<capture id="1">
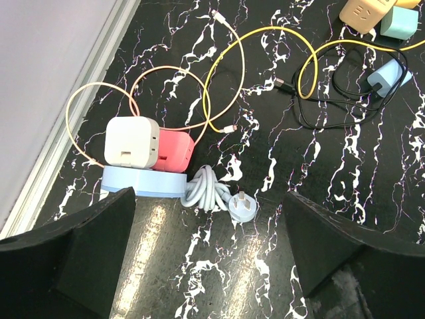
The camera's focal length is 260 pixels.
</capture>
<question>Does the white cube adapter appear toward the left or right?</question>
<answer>left</answer>
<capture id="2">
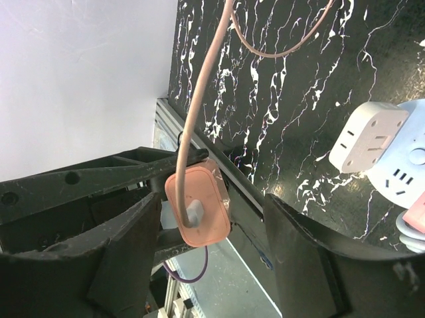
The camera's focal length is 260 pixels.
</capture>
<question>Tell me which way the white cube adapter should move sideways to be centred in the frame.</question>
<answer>left</answer>
